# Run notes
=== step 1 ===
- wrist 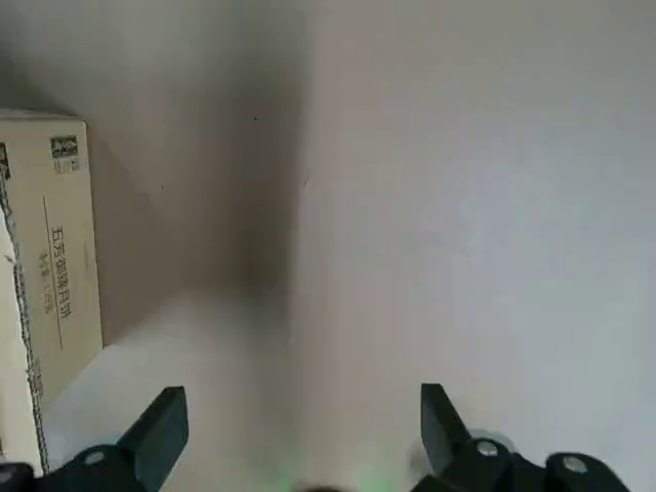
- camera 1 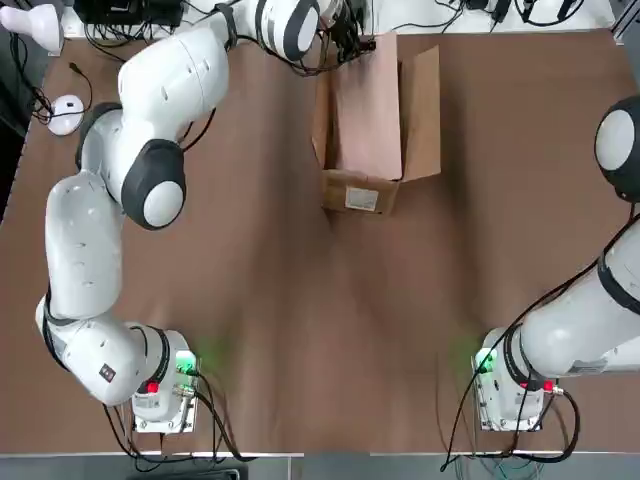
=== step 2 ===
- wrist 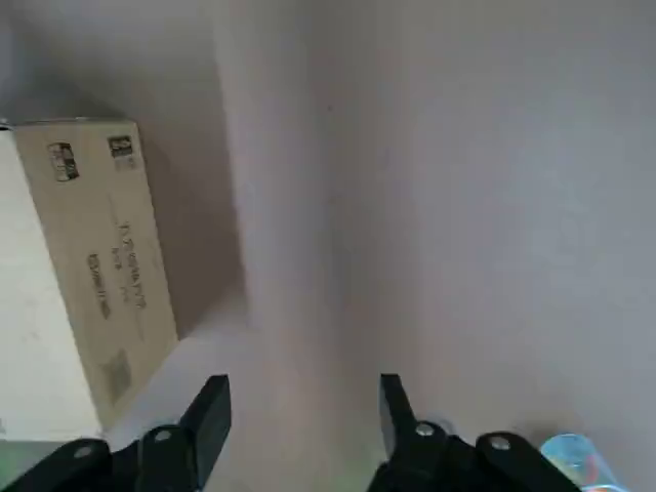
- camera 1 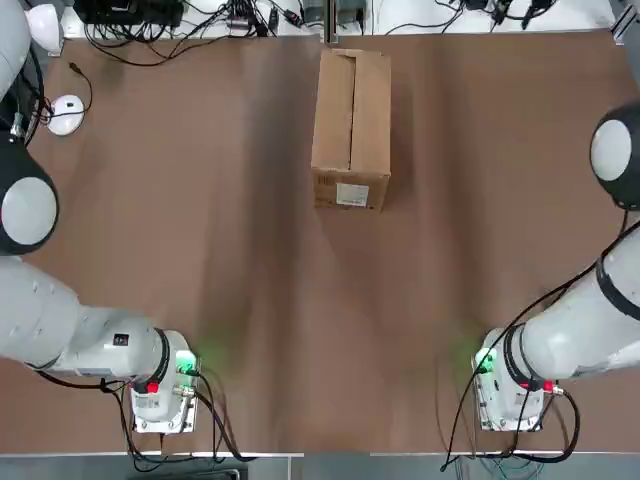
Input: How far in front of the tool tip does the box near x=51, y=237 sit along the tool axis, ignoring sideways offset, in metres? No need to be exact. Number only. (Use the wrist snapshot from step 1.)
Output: 0.30
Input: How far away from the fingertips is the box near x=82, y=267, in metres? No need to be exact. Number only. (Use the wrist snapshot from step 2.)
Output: 0.37
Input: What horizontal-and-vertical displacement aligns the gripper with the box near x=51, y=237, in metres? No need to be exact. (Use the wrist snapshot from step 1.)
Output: 0.31 to the left, then 0.03 up
